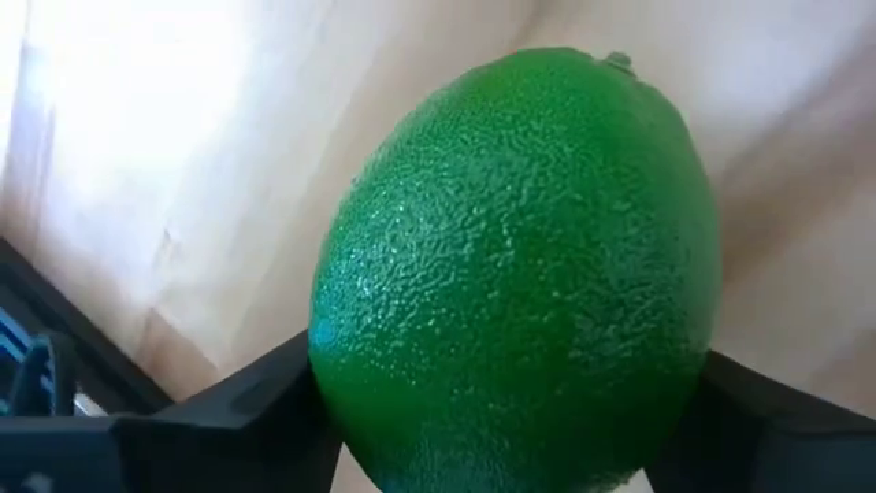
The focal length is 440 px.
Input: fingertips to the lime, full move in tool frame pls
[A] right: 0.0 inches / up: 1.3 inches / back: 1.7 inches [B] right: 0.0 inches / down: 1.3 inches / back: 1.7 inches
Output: [A]
